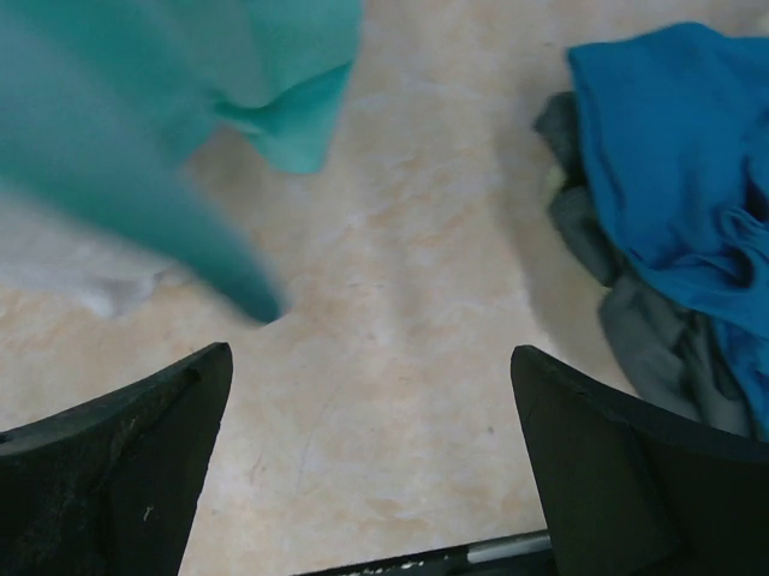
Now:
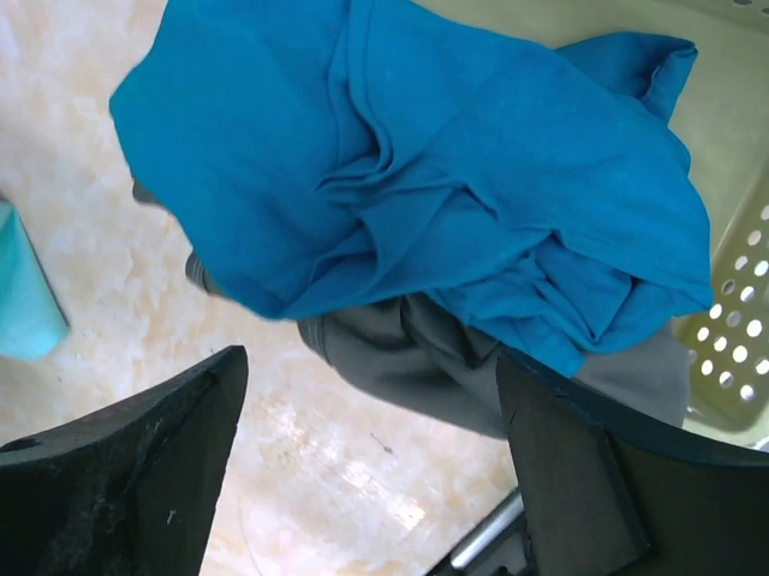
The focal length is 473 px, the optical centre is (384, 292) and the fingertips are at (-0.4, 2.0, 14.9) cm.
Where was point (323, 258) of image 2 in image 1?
[697, 257]
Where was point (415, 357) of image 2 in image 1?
[674, 363]
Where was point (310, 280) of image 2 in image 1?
[677, 263]
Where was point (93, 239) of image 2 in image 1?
[395, 119]
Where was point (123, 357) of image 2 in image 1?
[341, 217]
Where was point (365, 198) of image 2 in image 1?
[738, 239]
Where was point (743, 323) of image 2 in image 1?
out of view
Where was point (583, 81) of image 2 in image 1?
out of view
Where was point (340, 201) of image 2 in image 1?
[726, 228]
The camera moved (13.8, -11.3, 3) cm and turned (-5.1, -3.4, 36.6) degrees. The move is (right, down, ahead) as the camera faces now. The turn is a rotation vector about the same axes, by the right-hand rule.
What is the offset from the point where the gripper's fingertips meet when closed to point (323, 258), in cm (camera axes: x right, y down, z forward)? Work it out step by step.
Match in image 1: (697, 257)
Lens distortion: small
With the camera's turn undone = (697, 257) rotated by (5.1, 3.4, -36.6) degrees = (644, 13)
Shift in x = 644 - 323 = 321 px
Pixels from centre = 644 - 384 = 260 px
Depth = (focal length * move right - pixels from centre * move ahead) / shift = (473 * 13.8 - 260 * 3) / 321 = (6527.4 - 780) / 321 = 5747.4 / 321 = 17.9 cm
Right of the camera = (x - centre x) * depth / focal length = (323 - 384) * 17.9 / 473 = -2.3 cm
Down from the camera = (y - centre y) * depth / focal length = (258 - 292) * 17.9 / 473 = -1.3 cm
From the fingertips = (right, down, depth) - fingertips = (-2.3, -1.3, 17.9) - (-0.4, 2.0, 14.9) = (-1.9, -3.3, 3.0) cm
Is that point where the fingertips would close? no
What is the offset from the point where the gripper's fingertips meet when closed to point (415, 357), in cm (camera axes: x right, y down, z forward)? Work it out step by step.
Match in image 1: (674, 363)
Lens distortion: small
With the camera's turn undone = (674, 363) rotated by (5.1, 3.4, -36.6) degrees = (686, 121)
Shift in x = 686 - 415 = 271 px
Pixels from centre = 686 - 384 = 302 px
Depth = (focal length * move right - pixels from centre * move ahead) / shift = (473 * 13.8 - 302 * 3) / 271 = (6527.4 - 906) / 271 = 5621.4 / 271 = 20.7 cm
Right of the camera = (x - centre x) * depth / focal length = (415 - 384) * 20.7 / 473 = 1.4 cm
Down from the camera = (y - centre y) * depth / focal length = (357 - 292) * 20.7 / 473 = 2.8 cm
From the fingertips = (right, down, depth) - fingertips = (1.4, 2.8, 20.7) - (-0.4, 2.0, 14.9) = (1.8, 0.8, 5.8) cm
Is that point where the fingertips would close? no
